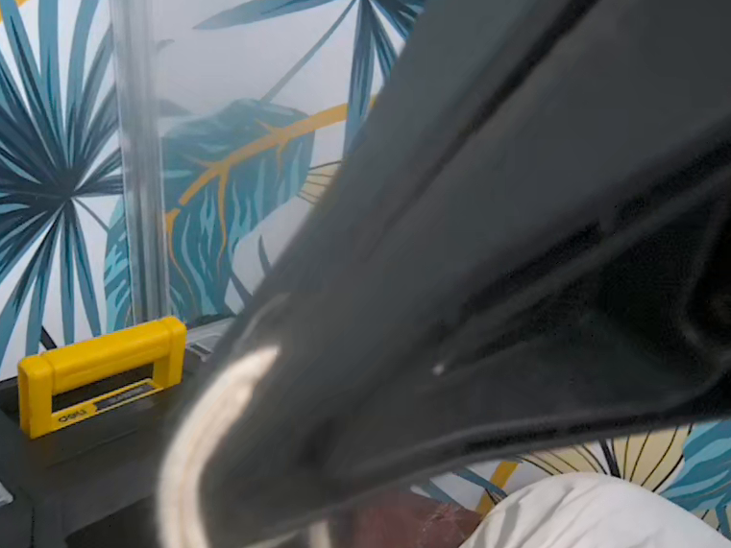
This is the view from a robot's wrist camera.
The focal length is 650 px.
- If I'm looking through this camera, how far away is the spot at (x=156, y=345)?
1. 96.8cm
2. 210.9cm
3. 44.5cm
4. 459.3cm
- 3
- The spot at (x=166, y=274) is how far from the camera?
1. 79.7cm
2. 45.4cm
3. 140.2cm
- 1
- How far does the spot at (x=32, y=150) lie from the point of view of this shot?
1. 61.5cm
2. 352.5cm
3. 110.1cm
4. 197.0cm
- 1
